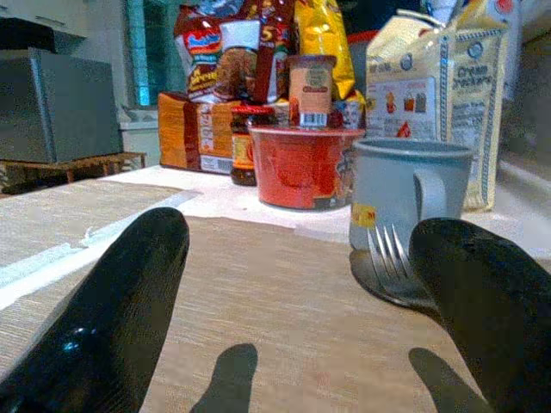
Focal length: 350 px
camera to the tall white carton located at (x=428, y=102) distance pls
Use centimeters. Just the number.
33.8
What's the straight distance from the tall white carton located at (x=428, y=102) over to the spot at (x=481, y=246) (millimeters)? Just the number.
301
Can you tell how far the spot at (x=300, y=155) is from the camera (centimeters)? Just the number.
34.2
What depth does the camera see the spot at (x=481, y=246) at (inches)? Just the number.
3.0
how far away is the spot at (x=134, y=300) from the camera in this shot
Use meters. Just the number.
0.063
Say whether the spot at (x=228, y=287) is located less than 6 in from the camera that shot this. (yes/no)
no
